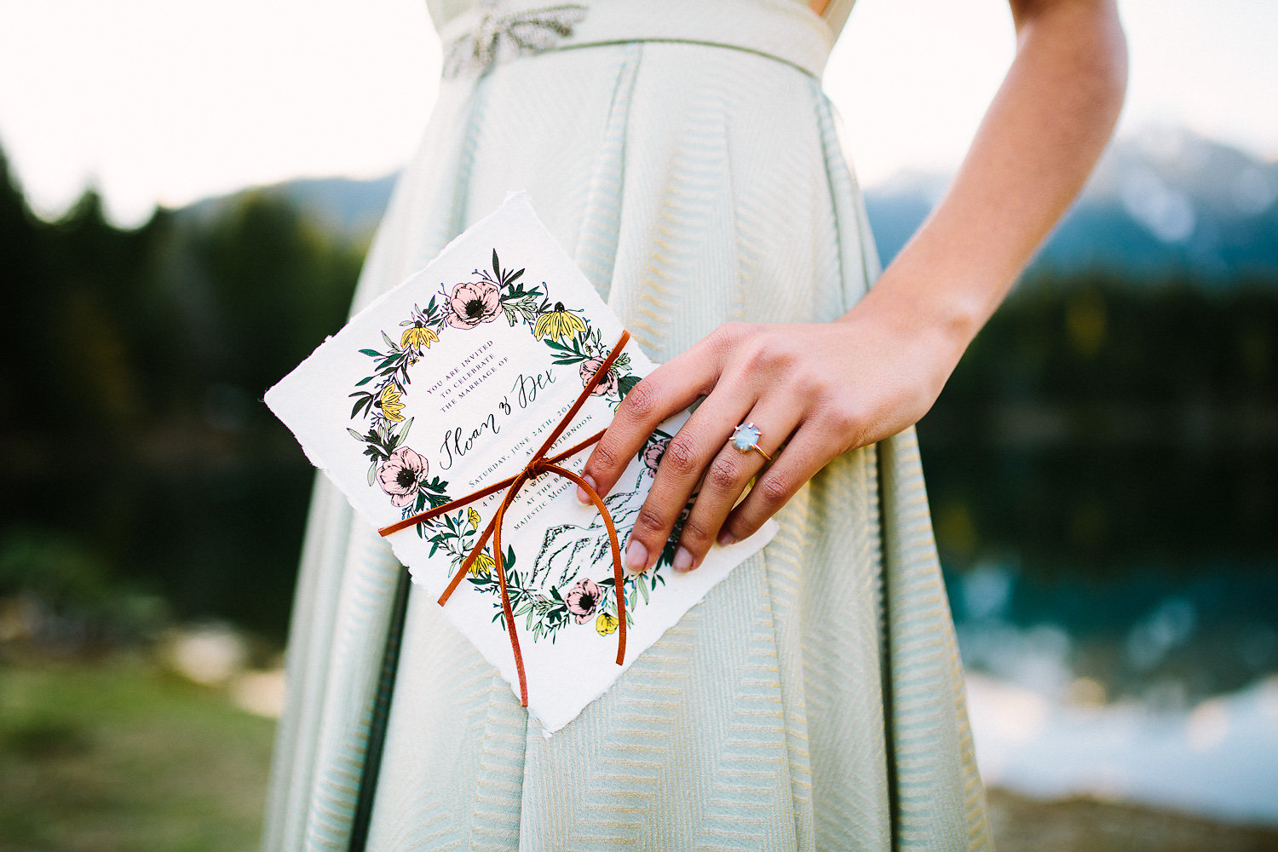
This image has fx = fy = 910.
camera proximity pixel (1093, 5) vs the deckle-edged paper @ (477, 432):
the deckle-edged paper @ (477, 432)
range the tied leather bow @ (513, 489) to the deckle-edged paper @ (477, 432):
2.8 cm
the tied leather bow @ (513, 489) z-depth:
36.0 cm
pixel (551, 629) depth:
36.3 cm
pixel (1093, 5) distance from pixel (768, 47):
15.5 cm
